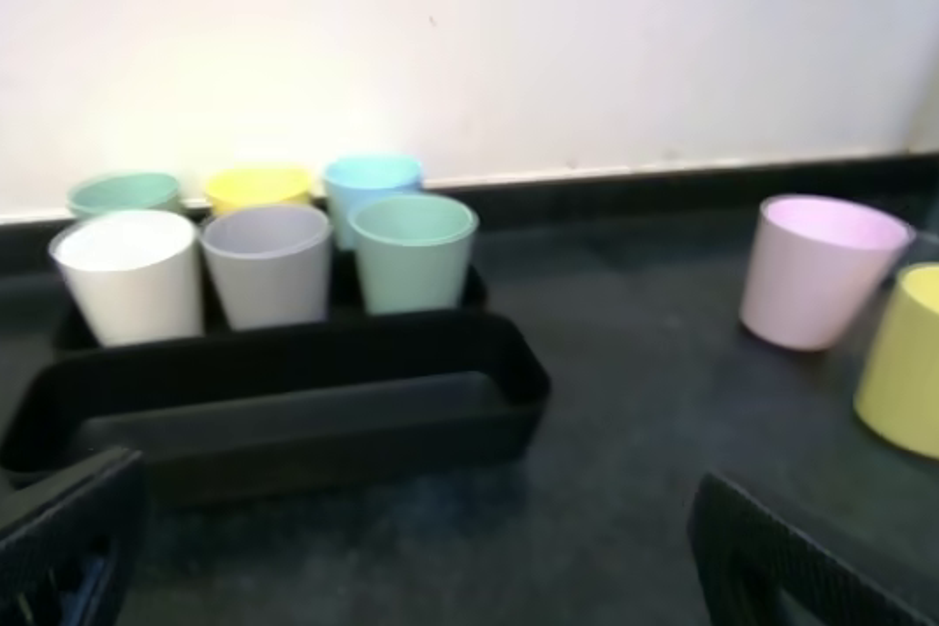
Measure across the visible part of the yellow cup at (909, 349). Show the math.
Real size ≈ 10.1 cm
Edge pixels: (909, 268), (909, 449)
Apparent size = 449 − 268 = 181 px
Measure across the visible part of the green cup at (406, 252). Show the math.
Real size ≈ 7.2 cm
Edge pixels: (357, 257), (471, 247)
Apparent size = √((471 − 357)² + (257 − 247)²) = 114 px
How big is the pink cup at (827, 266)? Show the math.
Real size ≈ 10.5 cm
Edge pixels: (810, 349), (842, 201)
Apparent size = √((842 − 810)² + (349 − 201)²) = 151 px
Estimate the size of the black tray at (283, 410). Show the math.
Real size ≈ 27.1 cm
Edge pixels: (1, 447), (546, 374)
Apparent size = √((546 − 1)² + (447 − 374)²) = 550 px
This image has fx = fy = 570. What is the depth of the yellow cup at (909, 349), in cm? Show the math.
Distance = focal length × real size / apparent size = 570 × 10.1 / 181 = 31.8 cm
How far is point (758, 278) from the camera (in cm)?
39.6
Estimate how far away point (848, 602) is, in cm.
6.0
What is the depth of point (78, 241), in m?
0.362
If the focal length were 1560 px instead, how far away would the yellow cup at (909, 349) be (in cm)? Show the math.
Distance = focal length × real size / apparent size = 1560 × 10.1 / 181 = 87.0 cm
